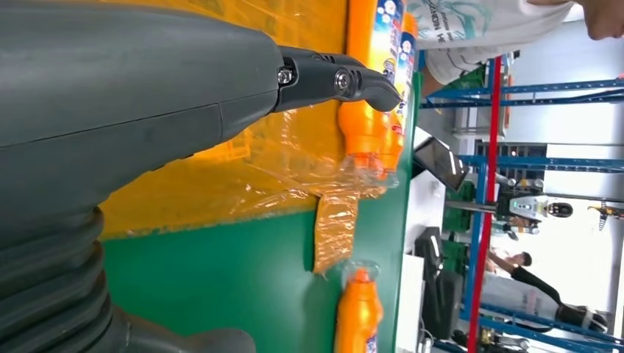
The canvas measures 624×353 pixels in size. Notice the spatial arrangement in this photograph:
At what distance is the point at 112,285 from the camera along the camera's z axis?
221mm

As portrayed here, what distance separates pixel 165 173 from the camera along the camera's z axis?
0.247m
